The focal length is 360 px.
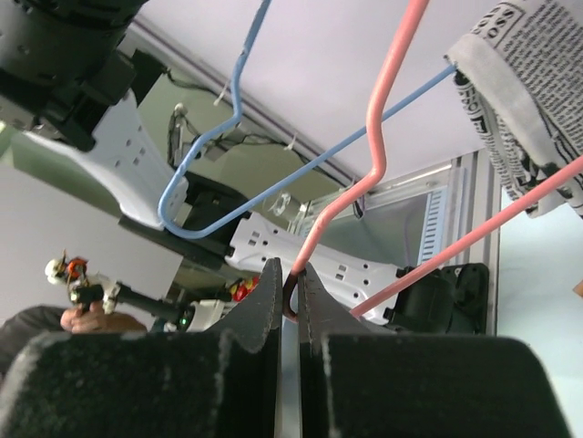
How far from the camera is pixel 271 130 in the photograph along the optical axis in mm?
667

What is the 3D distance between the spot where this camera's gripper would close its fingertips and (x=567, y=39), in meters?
0.166

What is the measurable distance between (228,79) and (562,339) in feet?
1.975

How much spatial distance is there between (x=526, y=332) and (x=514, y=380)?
46.2 cm

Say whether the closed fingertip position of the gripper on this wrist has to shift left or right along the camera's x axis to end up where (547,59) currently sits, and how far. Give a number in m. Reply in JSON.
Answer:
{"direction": "right", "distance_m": 0.123}

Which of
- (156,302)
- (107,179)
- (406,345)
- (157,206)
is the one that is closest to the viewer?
(406,345)

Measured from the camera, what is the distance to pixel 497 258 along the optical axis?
1.562 feet

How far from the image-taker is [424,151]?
641mm

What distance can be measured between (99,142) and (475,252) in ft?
1.579

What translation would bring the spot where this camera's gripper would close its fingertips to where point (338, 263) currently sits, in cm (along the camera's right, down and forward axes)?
(4.6, 3.7, 25.4)

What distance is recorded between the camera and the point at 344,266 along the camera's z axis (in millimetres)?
403

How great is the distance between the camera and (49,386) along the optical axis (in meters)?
0.031

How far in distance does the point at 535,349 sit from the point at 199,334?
1.537 feet

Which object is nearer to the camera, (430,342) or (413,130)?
(430,342)

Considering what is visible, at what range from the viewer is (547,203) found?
267 mm

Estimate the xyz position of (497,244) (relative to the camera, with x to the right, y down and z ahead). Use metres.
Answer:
(0.274, 0.040, 0.486)

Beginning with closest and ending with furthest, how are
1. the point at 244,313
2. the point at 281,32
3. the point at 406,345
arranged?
the point at 406,345 < the point at 244,313 < the point at 281,32

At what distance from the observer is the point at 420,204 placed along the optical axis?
25.36 inches

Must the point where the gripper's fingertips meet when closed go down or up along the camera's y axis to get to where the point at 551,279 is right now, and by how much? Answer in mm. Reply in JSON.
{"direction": "down", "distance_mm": 59}

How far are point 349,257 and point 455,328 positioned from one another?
15.4cm

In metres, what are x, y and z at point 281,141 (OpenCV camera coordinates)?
(-0.032, -0.142, 0.686)

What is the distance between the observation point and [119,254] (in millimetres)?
1754

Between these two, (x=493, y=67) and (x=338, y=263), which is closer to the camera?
(x=493, y=67)

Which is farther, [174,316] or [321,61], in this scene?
[174,316]

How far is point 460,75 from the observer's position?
200 mm

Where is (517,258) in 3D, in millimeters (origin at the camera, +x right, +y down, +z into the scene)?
(283, 56, 455)

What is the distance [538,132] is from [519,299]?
31.2cm
